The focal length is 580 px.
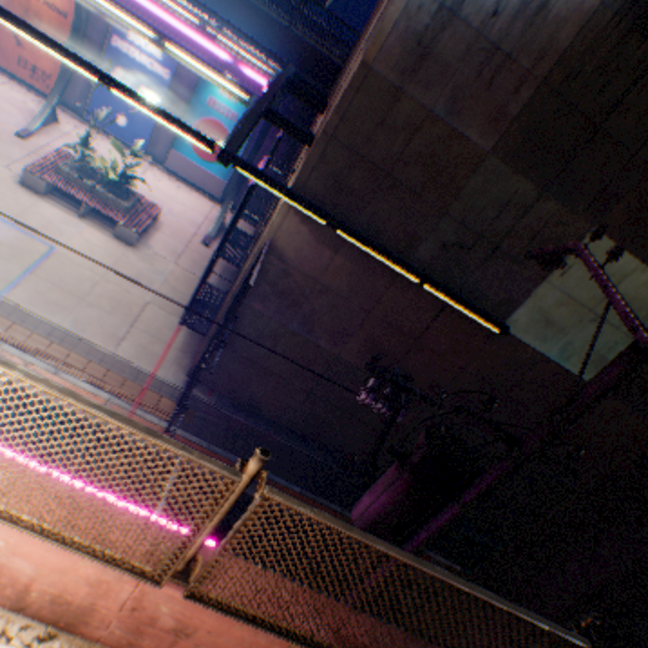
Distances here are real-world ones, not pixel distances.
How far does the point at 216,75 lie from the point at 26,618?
1287 centimetres

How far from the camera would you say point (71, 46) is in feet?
74.6

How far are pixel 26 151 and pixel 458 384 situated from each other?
1685 cm

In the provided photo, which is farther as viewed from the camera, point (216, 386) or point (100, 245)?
point (100, 245)

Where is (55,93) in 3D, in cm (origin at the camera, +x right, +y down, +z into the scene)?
(-1003, -833, 2302)

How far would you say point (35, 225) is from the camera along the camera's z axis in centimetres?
1814

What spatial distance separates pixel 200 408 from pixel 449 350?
6.93 m

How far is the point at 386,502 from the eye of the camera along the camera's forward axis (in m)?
6.84

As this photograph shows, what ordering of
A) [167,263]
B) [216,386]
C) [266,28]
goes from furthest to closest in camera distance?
[266,28] → [167,263] → [216,386]

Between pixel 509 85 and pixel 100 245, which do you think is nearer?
pixel 509 85

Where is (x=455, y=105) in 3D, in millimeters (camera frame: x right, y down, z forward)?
(2644, -4279, 12732)

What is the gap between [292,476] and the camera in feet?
51.1

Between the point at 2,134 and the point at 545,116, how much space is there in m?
18.0

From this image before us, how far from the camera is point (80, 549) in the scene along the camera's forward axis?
3377 millimetres

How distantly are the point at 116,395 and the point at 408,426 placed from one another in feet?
26.6

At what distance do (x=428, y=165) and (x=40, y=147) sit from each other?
1542cm

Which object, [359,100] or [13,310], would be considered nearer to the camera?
[359,100]

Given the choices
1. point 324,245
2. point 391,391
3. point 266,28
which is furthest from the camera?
point 266,28

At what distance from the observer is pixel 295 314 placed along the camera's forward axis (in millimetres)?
15241

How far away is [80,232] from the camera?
1915cm

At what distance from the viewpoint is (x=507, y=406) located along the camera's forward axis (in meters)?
16.1

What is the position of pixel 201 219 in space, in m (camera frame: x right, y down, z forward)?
(-5.02, -4.03, 24.56)

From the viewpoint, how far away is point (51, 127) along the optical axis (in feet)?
77.3
